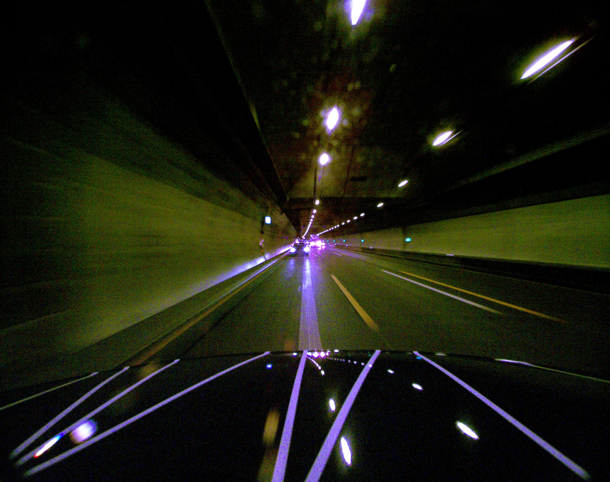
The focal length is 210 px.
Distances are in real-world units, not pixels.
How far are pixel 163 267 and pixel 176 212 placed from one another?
154 cm

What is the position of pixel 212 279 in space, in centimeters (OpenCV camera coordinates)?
(-333, 128, 765)

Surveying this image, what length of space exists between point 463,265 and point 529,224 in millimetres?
5519

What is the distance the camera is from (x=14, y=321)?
2678 millimetres

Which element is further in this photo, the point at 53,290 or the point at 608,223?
the point at 608,223

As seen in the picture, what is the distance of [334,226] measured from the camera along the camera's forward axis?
182 feet

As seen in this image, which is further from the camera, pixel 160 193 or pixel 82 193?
pixel 160 193

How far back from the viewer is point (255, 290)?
7687mm

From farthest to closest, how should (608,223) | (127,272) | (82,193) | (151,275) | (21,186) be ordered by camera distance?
(608,223)
(151,275)
(127,272)
(82,193)
(21,186)

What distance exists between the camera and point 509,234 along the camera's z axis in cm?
1285

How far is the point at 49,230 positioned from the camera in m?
3.03

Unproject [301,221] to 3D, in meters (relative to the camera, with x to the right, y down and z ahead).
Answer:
(-0.82, -3.84, 37.32)

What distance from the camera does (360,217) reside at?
32.7 m

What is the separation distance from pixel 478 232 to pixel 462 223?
1574 millimetres

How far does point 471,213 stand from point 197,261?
58.0ft

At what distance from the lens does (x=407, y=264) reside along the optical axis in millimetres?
12995

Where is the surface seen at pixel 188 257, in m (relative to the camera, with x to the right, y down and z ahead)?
(-3.56, 0.43, 6.51)

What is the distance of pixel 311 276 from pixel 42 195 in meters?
8.28

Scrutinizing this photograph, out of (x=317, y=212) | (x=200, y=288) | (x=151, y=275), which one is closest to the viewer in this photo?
(x=151, y=275)

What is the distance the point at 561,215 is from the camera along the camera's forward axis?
10.1 m

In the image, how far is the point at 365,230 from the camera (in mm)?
42450

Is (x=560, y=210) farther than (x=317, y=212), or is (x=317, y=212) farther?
(x=317, y=212)

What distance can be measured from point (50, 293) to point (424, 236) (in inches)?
973
